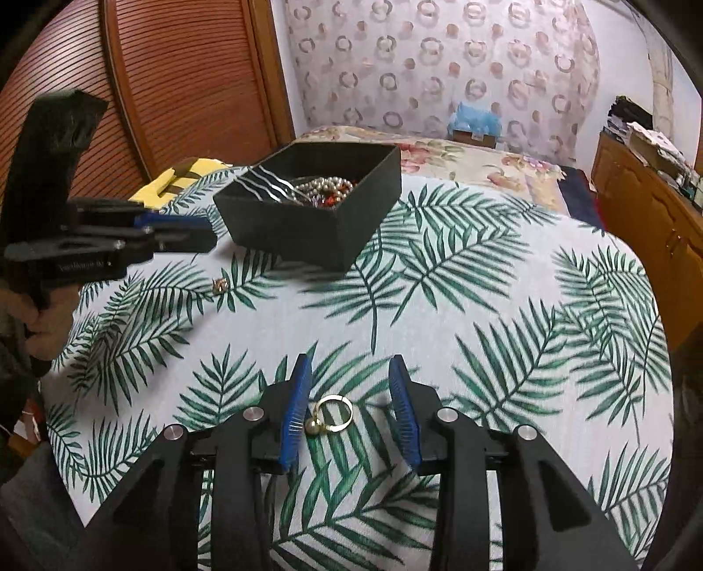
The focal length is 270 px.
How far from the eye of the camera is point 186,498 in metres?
0.042

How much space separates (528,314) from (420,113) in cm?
201.8

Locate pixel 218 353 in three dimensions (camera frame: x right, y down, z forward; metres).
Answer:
(-0.090, 0.039, 0.168)

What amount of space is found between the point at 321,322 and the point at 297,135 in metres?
2.362

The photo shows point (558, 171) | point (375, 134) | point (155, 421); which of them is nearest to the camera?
point (155, 421)

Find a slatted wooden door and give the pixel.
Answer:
(175, 88)

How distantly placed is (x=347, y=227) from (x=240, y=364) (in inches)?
4.53

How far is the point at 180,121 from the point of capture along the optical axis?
700 mm

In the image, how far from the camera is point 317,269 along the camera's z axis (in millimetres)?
208

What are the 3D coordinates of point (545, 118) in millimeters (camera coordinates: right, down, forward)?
(1332, -1213, 1172)

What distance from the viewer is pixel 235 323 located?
183 millimetres

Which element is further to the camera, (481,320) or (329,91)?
(329,91)

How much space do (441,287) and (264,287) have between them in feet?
0.430

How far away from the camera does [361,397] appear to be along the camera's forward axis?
140 millimetres

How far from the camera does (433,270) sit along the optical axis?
193 millimetres

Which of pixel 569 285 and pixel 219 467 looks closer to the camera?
pixel 219 467

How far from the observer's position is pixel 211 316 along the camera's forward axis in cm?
19.0

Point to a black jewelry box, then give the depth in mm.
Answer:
(338,232), 171 mm

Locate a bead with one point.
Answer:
[332,415]

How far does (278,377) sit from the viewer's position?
0.500ft
